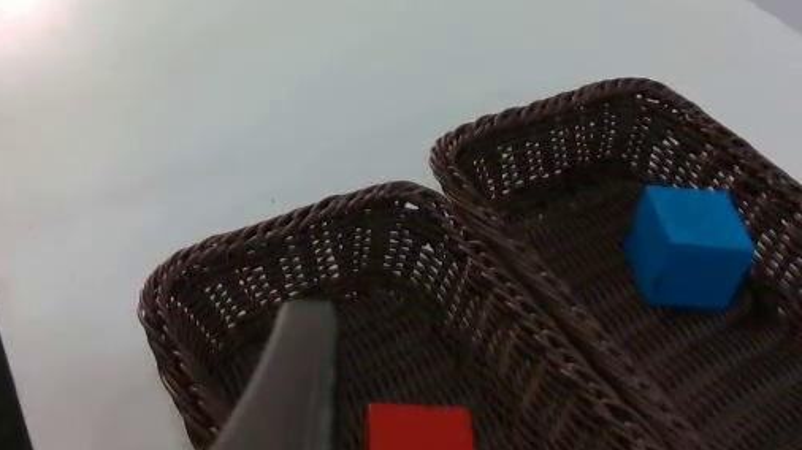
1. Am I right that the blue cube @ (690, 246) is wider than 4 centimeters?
Yes.
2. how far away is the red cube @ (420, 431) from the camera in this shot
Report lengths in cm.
Roughly 45.3 centimeters.
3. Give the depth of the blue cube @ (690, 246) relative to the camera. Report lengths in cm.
Roughly 54.1 centimeters.
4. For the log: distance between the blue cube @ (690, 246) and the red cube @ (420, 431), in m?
Roughly 0.198 meters.
